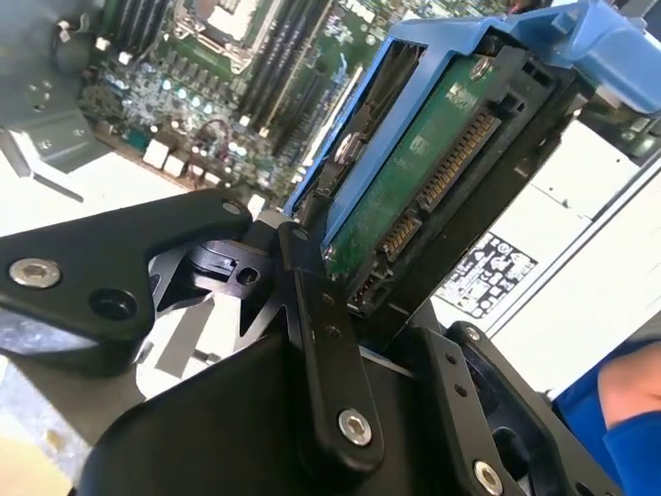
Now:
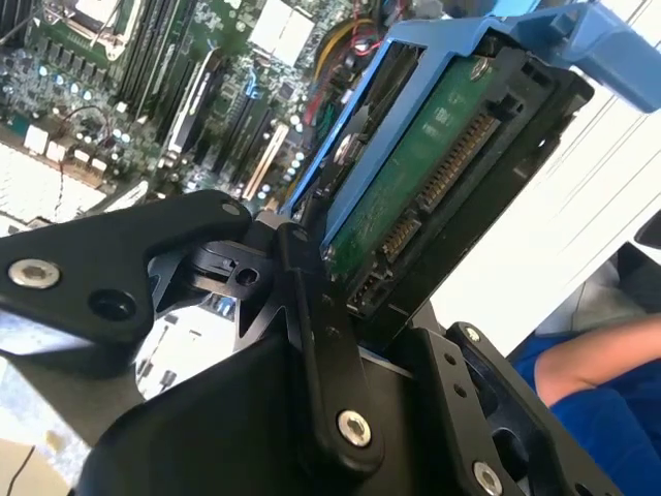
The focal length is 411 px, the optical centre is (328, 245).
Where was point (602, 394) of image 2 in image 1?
out of view
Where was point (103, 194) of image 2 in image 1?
hidden
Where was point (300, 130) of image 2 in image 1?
hidden
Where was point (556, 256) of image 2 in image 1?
[653, 270]
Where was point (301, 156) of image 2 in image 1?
hidden
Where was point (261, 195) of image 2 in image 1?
hidden
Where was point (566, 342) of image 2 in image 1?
[630, 355]
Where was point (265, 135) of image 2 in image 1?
hidden
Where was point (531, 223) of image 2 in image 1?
[632, 237]
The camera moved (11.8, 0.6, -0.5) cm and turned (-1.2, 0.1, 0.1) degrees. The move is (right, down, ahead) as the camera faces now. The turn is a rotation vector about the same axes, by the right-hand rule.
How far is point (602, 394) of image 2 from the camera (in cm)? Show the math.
Same point in image 1: out of view, so can't triangulate
Estimated depth ≈ 68.5 cm
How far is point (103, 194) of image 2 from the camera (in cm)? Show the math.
Same point in image 1: hidden, so can't triangulate
Estimated depth ≈ 41.5 cm
